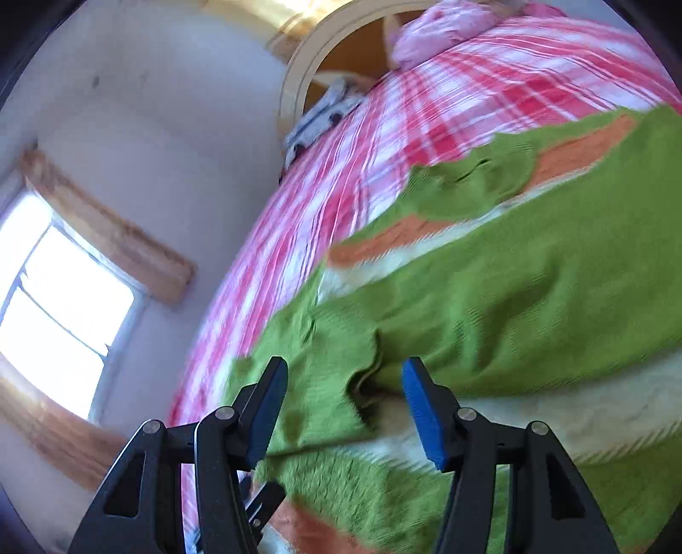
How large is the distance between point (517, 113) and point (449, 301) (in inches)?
9.90

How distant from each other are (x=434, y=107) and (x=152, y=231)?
1.642m

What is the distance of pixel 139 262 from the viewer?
1.196 meters

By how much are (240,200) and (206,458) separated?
199.5 cm

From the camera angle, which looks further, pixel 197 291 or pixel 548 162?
pixel 197 291

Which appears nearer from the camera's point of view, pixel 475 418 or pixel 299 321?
pixel 475 418

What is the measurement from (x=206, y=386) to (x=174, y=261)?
115.8 centimetres

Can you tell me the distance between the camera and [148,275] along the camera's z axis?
122.5cm

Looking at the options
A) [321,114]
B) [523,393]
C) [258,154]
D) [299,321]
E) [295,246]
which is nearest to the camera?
[523,393]

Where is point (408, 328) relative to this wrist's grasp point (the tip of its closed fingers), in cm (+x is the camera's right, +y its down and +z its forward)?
(4.0, -1.5, 2.7)

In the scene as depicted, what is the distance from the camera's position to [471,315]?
0.121 m

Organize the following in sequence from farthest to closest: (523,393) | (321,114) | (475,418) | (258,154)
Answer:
1. (258,154)
2. (321,114)
3. (523,393)
4. (475,418)

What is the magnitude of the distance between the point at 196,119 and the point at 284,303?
2014 mm

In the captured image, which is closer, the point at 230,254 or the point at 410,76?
the point at 410,76

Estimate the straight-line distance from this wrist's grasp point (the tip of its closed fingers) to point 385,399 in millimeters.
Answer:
46

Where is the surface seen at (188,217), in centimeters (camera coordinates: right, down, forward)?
(-102.3, -50.2, 147.7)

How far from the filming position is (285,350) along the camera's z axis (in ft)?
0.926

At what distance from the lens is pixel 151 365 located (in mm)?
1225

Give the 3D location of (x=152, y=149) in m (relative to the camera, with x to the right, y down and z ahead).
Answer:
(-1.402, -1.068, 1.339)

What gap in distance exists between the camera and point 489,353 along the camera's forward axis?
0.109m

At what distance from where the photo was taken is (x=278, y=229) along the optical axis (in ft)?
2.183

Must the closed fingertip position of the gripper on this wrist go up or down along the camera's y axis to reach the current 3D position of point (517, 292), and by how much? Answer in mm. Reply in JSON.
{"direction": "up", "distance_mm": 37}

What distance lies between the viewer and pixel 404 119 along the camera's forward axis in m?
0.432

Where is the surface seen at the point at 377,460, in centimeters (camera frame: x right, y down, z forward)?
(2.0, 9.5, 12.7)

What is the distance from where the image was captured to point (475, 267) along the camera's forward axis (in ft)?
0.462

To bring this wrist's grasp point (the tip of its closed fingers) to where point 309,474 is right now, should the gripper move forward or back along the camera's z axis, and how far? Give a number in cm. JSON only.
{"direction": "forward", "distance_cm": 2.6}

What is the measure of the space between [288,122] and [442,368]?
180.9 centimetres
